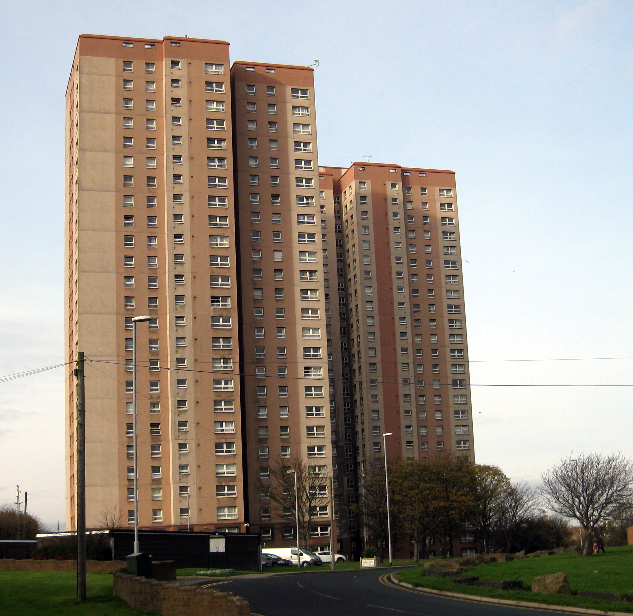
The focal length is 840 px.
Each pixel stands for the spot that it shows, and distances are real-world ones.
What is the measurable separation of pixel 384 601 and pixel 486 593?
3889 millimetres

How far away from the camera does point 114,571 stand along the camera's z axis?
119 feet

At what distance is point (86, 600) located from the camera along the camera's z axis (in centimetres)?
3138

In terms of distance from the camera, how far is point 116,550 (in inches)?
2159

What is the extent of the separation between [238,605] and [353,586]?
17305 millimetres

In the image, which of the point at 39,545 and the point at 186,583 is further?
the point at 39,545

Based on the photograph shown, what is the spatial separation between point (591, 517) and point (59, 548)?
3994 centimetres

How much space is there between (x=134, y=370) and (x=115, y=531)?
18.2 meters

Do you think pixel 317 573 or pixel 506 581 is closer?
pixel 506 581

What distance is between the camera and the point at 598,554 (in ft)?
195

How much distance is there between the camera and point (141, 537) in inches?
2343

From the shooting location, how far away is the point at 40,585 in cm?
3606

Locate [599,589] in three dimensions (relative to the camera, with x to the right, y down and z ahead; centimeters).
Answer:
(1045, 1040, 3105)

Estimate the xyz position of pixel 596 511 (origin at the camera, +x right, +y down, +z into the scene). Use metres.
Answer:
(21.97, 15.96, 66.00)

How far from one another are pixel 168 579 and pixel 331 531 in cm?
4026

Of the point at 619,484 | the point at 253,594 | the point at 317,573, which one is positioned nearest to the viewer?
the point at 253,594

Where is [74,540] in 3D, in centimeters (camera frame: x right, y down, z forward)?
(-1482, 1425, 5144)

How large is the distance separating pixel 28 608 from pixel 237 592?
1012cm

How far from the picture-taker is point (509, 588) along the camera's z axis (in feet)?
106

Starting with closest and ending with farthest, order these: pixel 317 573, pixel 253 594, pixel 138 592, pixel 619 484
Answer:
pixel 138 592 → pixel 253 594 → pixel 317 573 → pixel 619 484

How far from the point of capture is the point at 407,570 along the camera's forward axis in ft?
166

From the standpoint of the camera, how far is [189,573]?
52656mm

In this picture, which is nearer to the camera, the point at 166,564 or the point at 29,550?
the point at 166,564
